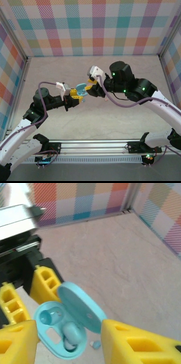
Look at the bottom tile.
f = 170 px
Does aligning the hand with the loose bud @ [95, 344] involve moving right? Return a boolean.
true

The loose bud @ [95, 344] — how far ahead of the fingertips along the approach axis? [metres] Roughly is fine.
roughly 0.23m

